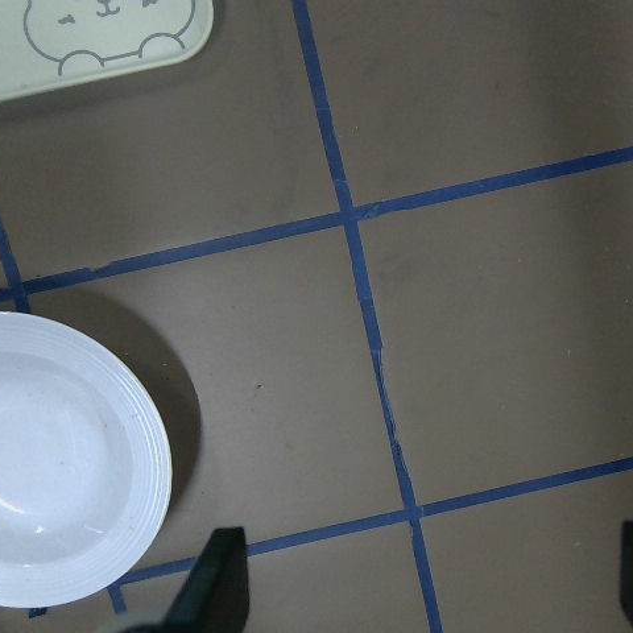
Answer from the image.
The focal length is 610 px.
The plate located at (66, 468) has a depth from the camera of 462 millimeters.
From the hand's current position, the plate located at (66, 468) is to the left.
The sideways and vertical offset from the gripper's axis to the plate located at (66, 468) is 252 millimeters left and 90 millimeters down.
